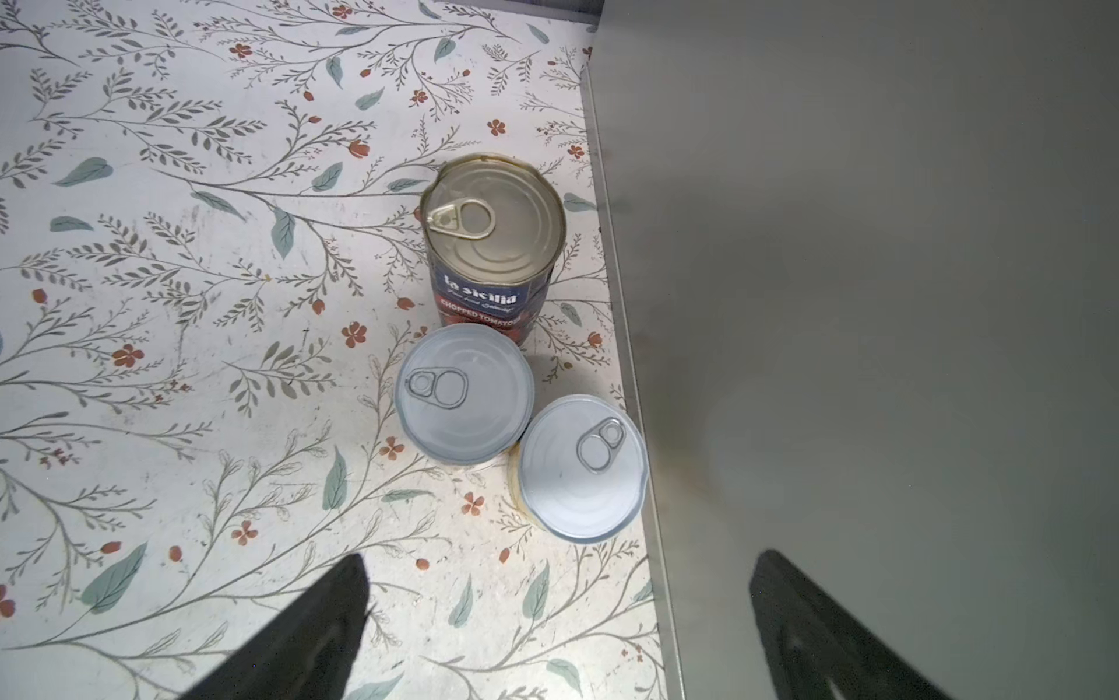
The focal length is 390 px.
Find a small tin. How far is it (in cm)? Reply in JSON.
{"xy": [577, 460], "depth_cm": 21.8}
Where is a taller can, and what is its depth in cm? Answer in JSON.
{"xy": [491, 207], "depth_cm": 20.3}
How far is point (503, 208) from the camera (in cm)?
20.5
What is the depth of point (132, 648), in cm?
20.2
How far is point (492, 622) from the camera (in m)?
0.24
